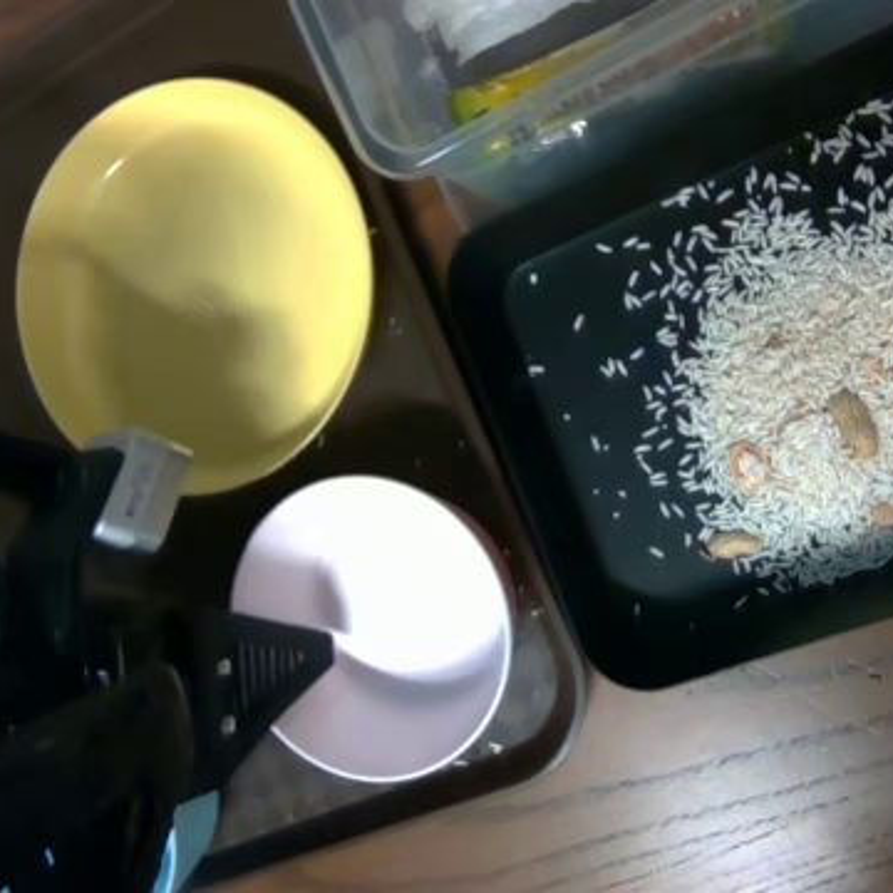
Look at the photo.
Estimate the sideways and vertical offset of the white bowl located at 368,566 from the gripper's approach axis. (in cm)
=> left: 8.7 cm, down: 12.6 cm
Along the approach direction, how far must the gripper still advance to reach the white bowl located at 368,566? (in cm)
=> roughly 22.8 cm
